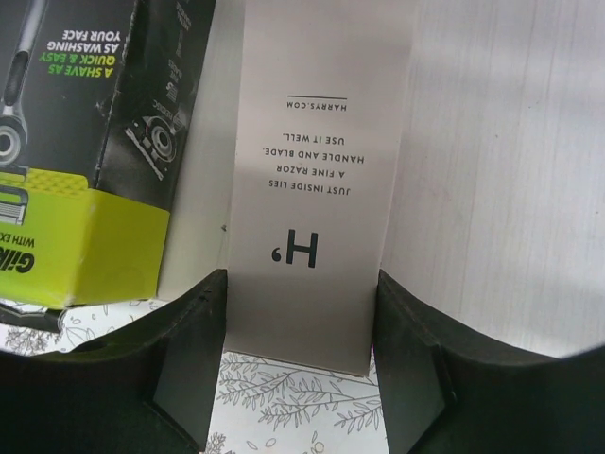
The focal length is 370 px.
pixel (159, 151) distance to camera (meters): 0.167
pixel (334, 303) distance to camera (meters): 0.127
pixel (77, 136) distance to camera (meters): 0.141
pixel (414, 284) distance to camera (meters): 0.163
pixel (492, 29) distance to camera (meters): 0.173
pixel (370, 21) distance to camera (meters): 0.113
